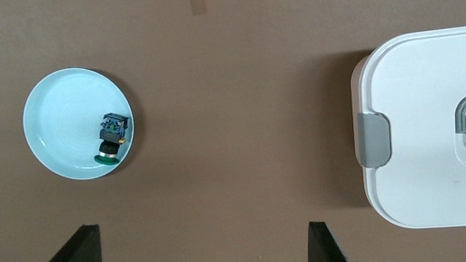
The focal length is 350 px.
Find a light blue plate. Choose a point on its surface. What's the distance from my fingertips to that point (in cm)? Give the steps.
Where the fingertips would meet: at (206, 230), depth ≈ 16.4 cm
Light blue plate: at (67, 105), depth ≈ 58.8 cm
Ahead = object depth − fingertip depth = 58.8 − 16.4 = 42.4 cm
Right of the fingertips ≈ -26.0 cm
Down from the fingertips ≈ -4.7 cm
Distance = √(ahead² + right² + down²) = √(42.4² + (-26.0)² + (-4.7)²) = 50.0 cm
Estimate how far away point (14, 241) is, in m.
0.627
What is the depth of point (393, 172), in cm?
41.8
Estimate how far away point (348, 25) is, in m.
0.547
